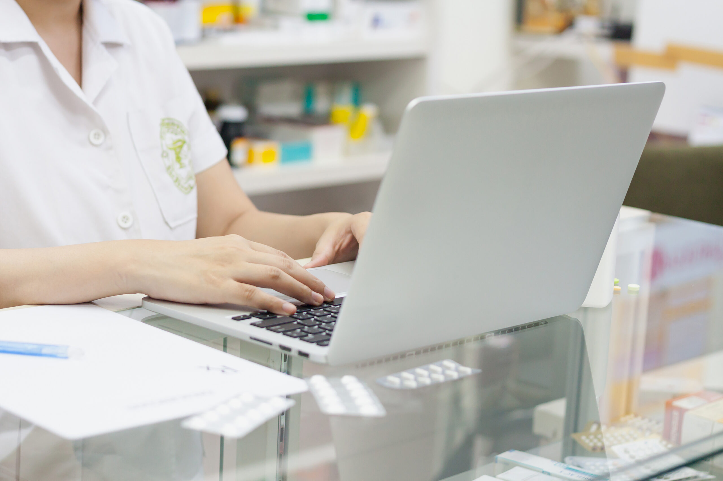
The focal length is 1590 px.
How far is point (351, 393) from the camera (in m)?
1.182
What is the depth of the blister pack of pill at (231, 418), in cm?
114.0
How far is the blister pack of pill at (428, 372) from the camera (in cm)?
122.9
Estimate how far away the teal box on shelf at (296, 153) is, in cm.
338.8
